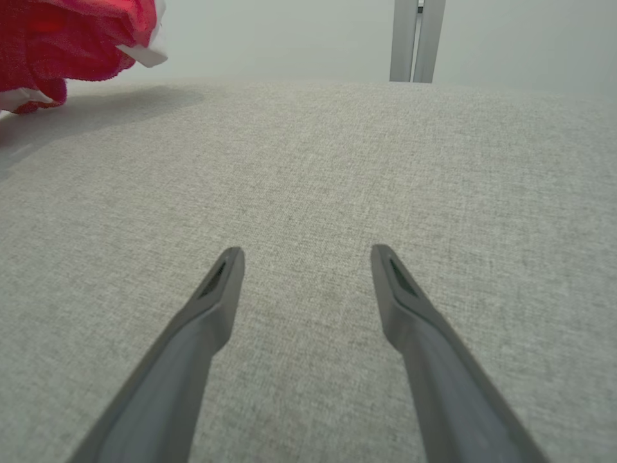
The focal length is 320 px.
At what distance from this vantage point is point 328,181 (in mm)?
174

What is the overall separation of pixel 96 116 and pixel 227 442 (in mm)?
317

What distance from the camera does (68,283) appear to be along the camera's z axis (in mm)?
141

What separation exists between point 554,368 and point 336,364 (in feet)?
0.219

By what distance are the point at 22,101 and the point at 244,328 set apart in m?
0.375

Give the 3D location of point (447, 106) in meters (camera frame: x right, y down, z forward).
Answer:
(0.101, -0.091, 0.233)

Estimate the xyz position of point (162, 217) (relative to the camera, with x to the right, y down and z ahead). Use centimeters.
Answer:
(-7.7, -0.7, 16.5)

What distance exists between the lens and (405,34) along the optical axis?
533mm

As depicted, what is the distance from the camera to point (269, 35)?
618 millimetres

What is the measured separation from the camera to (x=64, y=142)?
252 millimetres

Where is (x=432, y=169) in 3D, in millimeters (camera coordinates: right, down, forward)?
(67, -33, 174)

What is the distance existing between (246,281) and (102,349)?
6.0 cm

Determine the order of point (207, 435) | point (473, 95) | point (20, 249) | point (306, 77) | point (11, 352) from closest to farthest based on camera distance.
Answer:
1. point (207, 435)
2. point (11, 352)
3. point (20, 249)
4. point (473, 95)
5. point (306, 77)

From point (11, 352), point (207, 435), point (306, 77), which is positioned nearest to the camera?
point (207, 435)

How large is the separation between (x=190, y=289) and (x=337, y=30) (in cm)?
59.1

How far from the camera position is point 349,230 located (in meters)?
0.146

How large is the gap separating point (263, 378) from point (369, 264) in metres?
0.059

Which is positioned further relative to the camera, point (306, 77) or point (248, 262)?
point (306, 77)

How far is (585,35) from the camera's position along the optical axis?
1.463 ft

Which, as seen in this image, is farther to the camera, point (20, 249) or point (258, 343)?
point (20, 249)

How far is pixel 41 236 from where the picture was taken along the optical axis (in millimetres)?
166

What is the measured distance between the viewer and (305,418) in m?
0.095

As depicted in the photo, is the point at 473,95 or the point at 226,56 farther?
the point at 226,56
